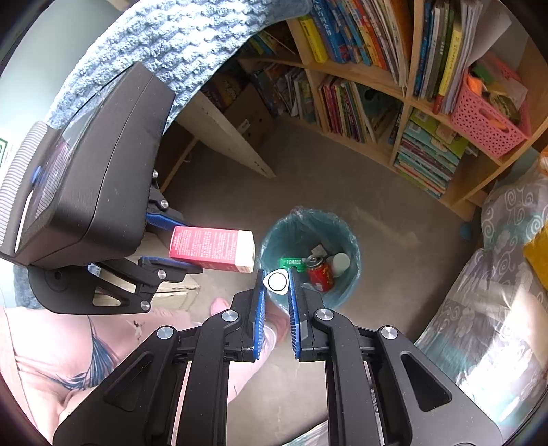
Please compare the surface at (237,380) and the surface at (340,58) and say which is nearer to the camera. -> surface at (237,380)
Which one is closer to the lens, the box at (212,249) or the surface at (176,145), in this image? -> box at (212,249)
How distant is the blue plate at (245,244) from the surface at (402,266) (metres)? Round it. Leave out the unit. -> not found
